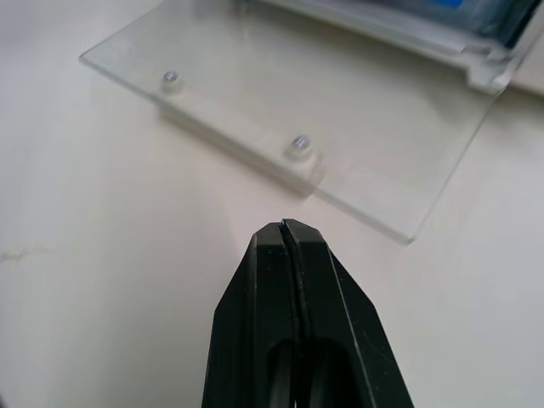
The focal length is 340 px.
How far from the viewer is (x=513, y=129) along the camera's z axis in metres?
0.185

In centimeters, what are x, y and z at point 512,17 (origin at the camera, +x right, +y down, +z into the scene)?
(13.9, -10.5, 18.7)

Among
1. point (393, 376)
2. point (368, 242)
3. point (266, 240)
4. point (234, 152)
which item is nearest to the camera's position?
point (393, 376)

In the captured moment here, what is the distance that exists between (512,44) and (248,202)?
172mm

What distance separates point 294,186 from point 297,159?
0.015 metres

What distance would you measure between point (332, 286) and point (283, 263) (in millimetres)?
11

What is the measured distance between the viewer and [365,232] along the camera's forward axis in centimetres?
16.2

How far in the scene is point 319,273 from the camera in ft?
0.218

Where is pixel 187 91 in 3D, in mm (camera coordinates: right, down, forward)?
(-52, -73, 219)

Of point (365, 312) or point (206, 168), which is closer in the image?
point (365, 312)

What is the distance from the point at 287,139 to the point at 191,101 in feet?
0.232

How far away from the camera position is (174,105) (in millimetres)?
216

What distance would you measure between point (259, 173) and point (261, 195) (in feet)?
0.050

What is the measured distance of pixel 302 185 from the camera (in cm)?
18.4

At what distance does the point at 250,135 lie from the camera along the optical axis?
19.7 cm

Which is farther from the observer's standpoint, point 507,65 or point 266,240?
point 507,65

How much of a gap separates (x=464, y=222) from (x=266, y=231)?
0.120 m

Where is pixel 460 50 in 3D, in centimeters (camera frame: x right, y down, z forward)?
(11.5, -9.0, 19.6)

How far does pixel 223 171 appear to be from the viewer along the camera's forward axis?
0.197 meters

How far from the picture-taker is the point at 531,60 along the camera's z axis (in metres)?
0.183

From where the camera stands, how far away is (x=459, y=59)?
19.8 cm

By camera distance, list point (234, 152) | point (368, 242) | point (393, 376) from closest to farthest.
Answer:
point (393, 376) < point (368, 242) < point (234, 152)
